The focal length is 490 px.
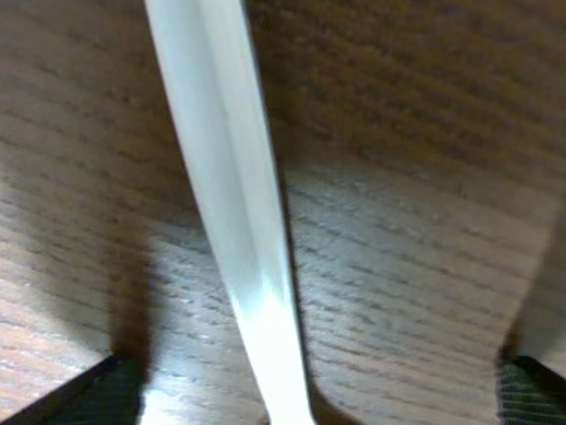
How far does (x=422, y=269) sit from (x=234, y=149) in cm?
3.8

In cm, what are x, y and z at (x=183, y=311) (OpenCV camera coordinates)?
(-1.8, 1.8, 9.0)

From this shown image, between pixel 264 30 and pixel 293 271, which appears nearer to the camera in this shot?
pixel 264 30

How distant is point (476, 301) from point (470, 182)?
25 millimetres

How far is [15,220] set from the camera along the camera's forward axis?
8.0cm

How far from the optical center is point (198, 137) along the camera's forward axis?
0.070 metres

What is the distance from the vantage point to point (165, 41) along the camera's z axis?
64mm

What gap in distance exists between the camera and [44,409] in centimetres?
7.4

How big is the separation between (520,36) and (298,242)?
0.045 meters

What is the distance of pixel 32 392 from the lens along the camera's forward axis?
103 millimetres

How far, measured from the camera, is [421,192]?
0.247 feet

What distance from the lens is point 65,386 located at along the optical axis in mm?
82

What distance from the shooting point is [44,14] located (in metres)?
0.063

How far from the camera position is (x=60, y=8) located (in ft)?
0.206

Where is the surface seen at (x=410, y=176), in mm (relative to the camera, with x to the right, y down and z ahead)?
(20, -6, 74)

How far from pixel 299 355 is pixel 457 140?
0.049 meters

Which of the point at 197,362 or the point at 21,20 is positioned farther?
the point at 197,362

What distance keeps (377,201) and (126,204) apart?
3.9 cm

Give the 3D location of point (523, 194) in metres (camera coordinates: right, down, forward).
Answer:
(0.038, -0.003, 0.075)

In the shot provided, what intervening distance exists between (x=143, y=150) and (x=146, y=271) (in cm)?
2.3

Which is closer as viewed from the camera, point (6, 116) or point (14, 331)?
point (6, 116)
